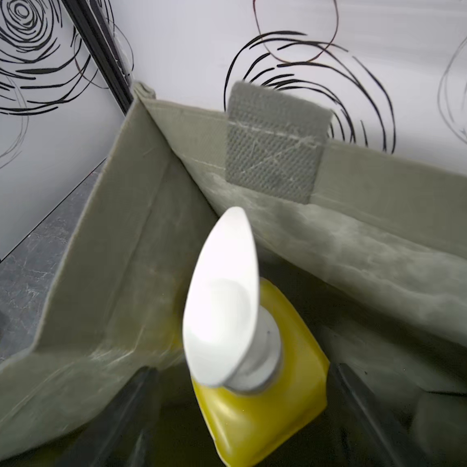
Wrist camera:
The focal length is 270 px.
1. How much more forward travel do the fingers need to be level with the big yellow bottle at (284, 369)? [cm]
2.6 centimetres
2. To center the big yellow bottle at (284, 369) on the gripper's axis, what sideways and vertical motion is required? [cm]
Right: 2.0 centimetres and down: 3.1 centimetres
